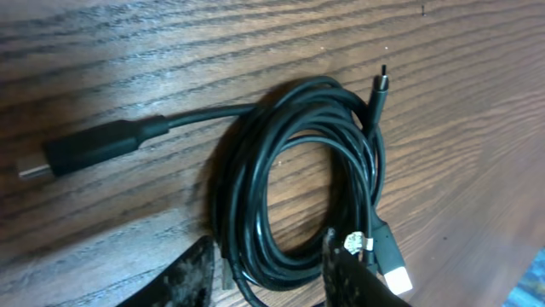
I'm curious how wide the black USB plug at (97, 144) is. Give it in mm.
10 millimetres
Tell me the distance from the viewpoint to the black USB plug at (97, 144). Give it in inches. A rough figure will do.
3 inches
